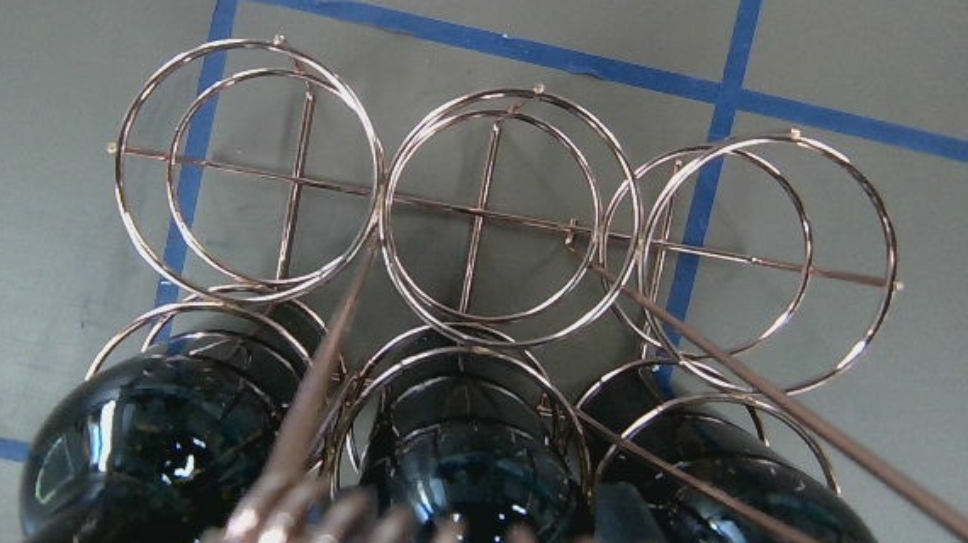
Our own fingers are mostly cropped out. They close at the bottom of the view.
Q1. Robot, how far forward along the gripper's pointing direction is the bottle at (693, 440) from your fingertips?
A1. Roughly 10.8 cm

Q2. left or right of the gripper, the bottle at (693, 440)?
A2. Right

